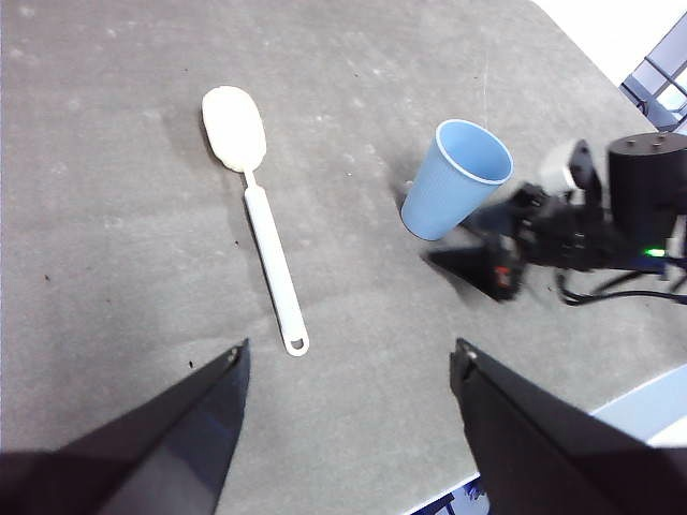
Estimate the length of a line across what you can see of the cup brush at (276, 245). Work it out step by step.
Actual size ~ 25.1 cm
Opposite edges: (219, 87), (309, 337)
Size in the image = sqrt((309 - 219)**2 + (337 - 87)**2) = 266 px
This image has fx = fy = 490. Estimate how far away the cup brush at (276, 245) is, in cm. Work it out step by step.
Depth = focal length * actual size / size in the image = 490 * 25.1 / 266 = 46.2 cm
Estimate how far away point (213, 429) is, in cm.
10.5
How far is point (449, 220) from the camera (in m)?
0.471
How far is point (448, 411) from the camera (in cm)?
41.4
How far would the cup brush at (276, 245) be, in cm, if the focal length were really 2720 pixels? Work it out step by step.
Depth = focal length * actual size / size in the image = 2720 * 25.1 / 266 = 256.7 cm
